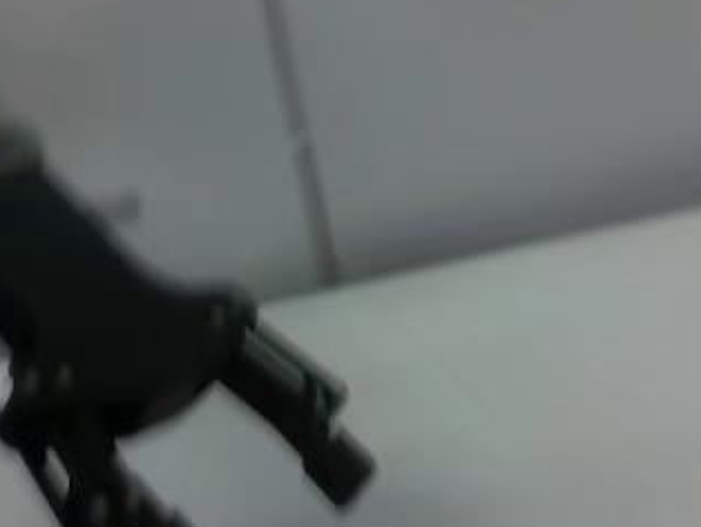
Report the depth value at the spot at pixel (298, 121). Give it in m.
About 0.713 m.
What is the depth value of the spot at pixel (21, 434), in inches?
About 15.0 in.
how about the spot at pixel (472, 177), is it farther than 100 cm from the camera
No.
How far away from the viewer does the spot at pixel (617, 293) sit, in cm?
About 67.7 cm.
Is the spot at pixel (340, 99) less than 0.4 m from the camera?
No.
